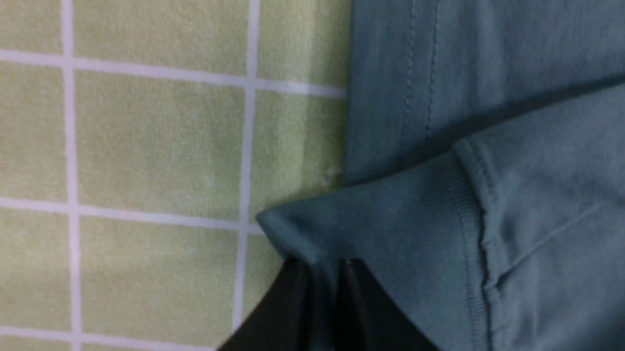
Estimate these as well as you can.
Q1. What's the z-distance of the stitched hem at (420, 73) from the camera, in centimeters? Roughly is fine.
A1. approximately 11 cm

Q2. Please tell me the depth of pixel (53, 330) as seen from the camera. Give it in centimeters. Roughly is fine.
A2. approximately 13 cm

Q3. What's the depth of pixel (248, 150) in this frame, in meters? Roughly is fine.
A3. approximately 0.12 m

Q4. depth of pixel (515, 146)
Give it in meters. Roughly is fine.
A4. approximately 0.11 m

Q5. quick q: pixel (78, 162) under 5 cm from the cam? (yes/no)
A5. no

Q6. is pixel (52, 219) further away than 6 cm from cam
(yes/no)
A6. yes

